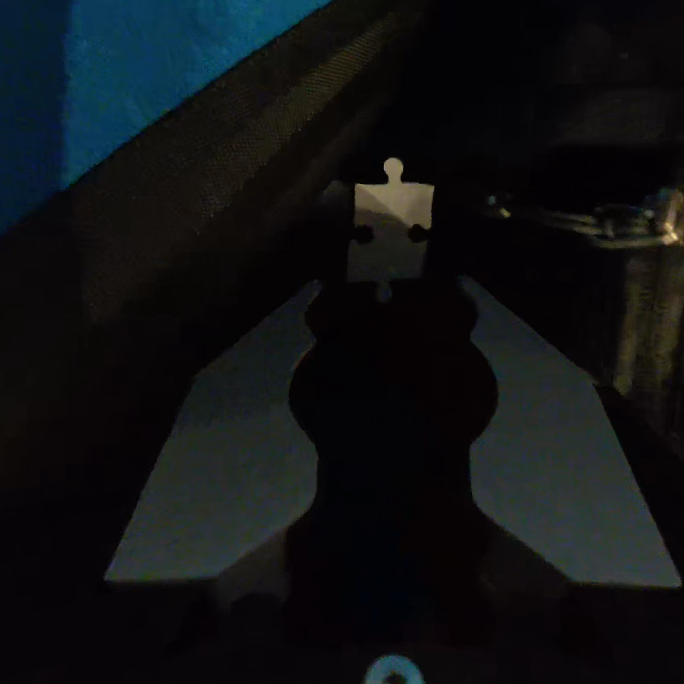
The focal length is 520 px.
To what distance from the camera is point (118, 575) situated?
0.218 ft

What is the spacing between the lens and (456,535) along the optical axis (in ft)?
0.399

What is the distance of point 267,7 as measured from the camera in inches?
3.19

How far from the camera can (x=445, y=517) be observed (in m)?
0.125

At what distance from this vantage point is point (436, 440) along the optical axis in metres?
0.133

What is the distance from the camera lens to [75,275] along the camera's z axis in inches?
3.44

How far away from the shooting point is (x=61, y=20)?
0.244 feet

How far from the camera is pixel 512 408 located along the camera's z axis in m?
0.087

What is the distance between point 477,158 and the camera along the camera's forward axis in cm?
11.7

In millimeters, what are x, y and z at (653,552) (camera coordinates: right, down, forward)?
(41, 27, 63)

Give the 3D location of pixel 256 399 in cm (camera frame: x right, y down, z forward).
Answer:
(-1.4, 1.0, 9.3)
